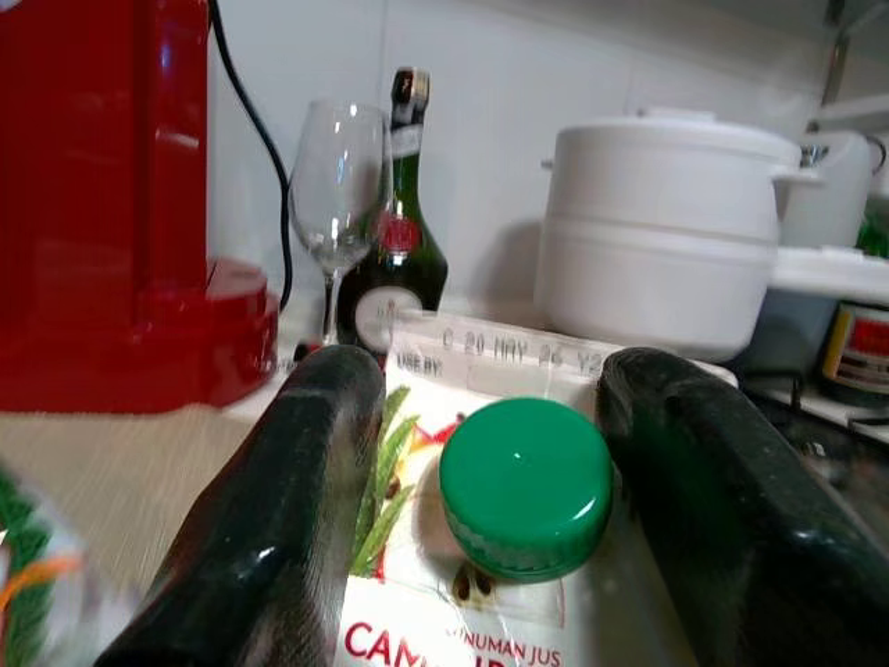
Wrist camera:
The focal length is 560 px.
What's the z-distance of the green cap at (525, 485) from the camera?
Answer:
8 centimeters
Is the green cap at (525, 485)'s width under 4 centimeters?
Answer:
yes
